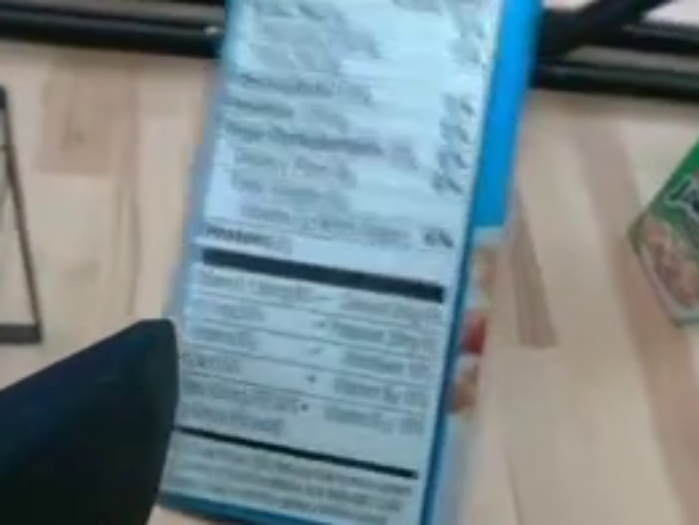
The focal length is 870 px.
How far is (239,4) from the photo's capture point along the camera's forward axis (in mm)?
127

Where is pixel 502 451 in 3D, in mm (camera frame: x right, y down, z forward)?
(83, 101, 471)

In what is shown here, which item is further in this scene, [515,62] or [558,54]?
[558,54]

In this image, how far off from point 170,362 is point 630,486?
1.384 ft

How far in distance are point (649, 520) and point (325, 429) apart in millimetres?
398

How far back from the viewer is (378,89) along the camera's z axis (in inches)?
4.88

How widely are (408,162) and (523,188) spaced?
47.3 centimetres

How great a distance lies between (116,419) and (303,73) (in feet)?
0.194

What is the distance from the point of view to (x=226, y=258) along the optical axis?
0.416ft

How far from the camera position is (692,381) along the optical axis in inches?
20.54

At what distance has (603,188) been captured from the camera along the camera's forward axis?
597 mm

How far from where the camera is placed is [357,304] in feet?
0.401

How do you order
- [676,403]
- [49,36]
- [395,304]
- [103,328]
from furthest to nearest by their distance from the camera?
[49,36] > [676,403] > [103,328] > [395,304]

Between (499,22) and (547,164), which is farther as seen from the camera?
(547,164)

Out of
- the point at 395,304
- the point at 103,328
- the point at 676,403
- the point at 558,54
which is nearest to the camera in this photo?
the point at 395,304

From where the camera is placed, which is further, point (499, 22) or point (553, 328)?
point (553, 328)

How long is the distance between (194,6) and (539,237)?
0.940 ft

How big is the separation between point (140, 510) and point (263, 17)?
0.070m

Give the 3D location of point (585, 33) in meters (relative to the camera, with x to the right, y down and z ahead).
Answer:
(0.167, -0.162, 0.599)

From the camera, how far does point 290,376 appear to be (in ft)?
0.404

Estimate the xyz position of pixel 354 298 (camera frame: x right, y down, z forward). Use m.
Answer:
(0.001, 0.005, 0.122)

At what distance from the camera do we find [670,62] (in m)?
0.669

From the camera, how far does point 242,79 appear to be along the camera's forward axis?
0.419ft
